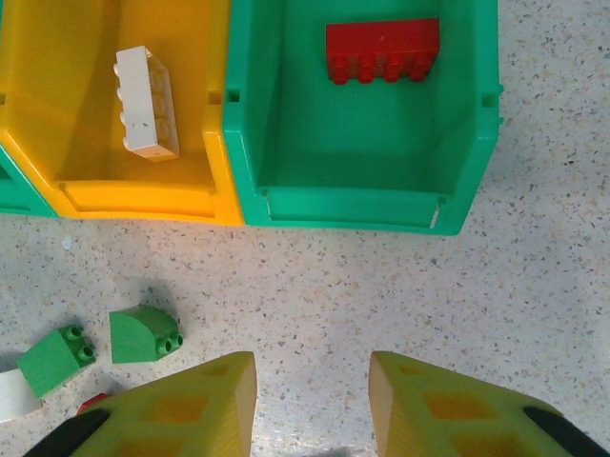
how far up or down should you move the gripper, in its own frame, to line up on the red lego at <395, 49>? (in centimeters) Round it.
up 7
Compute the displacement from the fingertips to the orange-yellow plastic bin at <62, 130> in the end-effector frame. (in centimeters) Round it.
left 15, up 3, forward 15
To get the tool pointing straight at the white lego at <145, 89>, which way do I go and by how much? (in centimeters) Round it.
left 10, up 5
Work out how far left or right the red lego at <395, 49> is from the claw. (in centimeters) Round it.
right 5
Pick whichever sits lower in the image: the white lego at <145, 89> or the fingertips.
the fingertips
